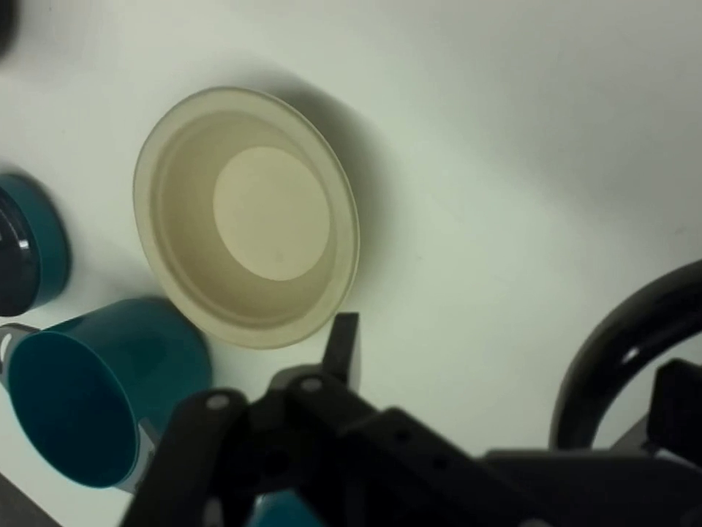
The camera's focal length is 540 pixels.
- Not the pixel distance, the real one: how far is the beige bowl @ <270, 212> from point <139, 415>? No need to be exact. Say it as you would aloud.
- Fifteen centimetres
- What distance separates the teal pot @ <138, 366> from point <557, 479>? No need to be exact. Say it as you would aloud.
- Thirty-two centimetres
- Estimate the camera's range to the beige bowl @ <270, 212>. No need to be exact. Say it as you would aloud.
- Thirty-six centimetres
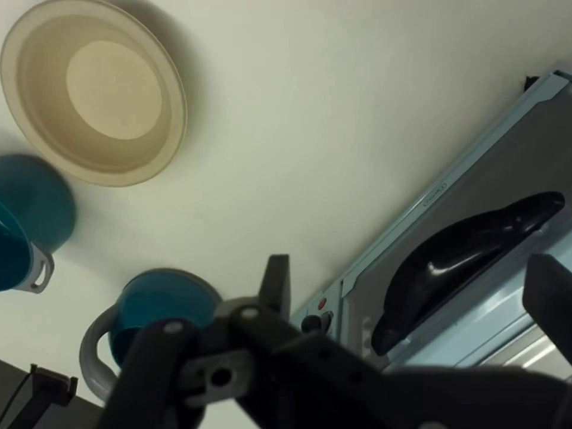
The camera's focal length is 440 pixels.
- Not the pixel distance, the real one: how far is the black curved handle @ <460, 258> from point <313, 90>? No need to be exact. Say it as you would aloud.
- Twenty-two centimetres
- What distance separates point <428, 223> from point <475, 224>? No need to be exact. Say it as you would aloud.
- Twelve centimetres
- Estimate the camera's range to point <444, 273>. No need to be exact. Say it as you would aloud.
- Twenty-three centimetres
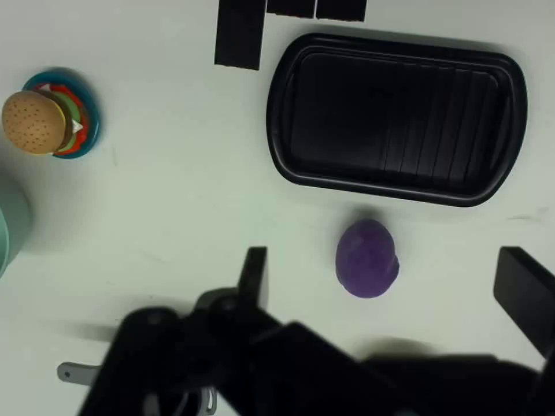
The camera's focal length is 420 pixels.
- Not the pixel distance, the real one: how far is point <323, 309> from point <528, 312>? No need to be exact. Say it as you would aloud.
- Forty-one centimetres
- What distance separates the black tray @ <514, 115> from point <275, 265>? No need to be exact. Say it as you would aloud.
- Thirty-one centimetres
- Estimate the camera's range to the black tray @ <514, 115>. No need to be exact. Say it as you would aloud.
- Forty-one centimetres
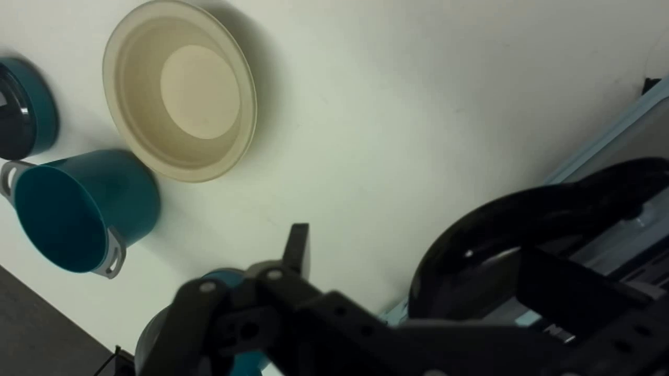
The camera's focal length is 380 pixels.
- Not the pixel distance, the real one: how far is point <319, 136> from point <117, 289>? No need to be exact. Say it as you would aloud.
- Thirty-six centimetres
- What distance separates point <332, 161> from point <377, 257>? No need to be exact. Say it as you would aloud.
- Eleven centimetres
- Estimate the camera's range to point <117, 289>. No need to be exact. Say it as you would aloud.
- Fifty-one centimetres
